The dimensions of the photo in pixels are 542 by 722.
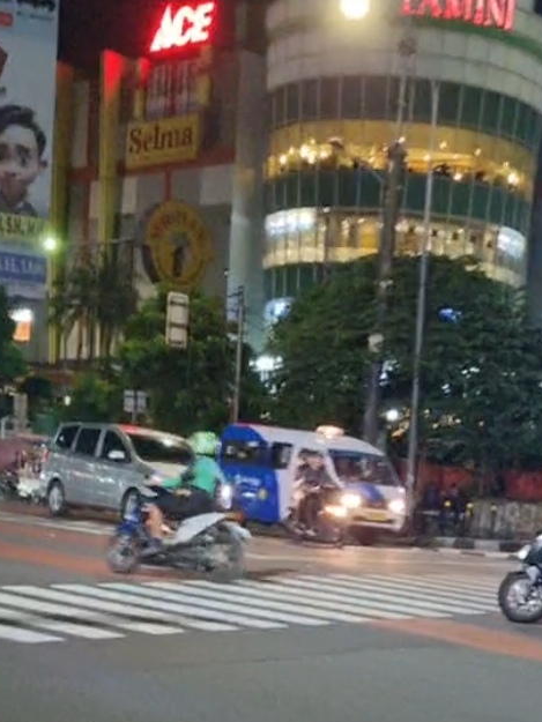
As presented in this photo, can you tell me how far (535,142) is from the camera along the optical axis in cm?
6694

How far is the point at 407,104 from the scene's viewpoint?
109 ft

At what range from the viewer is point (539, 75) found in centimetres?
6580

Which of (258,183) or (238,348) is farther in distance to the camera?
(258,183)

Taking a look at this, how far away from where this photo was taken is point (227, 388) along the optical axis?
1729 inches

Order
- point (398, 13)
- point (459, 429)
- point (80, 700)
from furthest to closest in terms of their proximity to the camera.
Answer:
point (398, 13)
point (459, 429)
point (80, 700)

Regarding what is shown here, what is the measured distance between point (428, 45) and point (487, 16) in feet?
9.42

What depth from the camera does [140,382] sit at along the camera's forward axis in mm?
44058

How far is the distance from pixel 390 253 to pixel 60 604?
66.0 feet

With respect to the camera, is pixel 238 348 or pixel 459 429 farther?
pixel 238 348

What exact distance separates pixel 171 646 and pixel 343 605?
3.93m

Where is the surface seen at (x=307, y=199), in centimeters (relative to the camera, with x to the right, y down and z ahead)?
(173, -749, 6449)

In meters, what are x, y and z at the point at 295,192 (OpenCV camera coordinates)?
(1.16, -7.93, 65.50)

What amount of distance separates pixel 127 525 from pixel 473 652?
649 centimetres

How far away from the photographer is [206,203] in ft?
243

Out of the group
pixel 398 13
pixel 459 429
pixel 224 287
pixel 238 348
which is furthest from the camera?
pixel 224 287

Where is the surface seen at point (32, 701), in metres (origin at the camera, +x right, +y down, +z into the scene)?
(-1.57, 2.24, 9.06)

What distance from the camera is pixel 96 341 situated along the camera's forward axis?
3126 inches

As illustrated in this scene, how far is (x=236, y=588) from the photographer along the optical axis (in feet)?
53.9

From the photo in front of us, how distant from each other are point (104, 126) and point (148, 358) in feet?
131

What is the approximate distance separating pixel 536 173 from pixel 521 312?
121ft

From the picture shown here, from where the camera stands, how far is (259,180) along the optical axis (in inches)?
2870

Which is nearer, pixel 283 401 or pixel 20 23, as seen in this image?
pixel 283 401
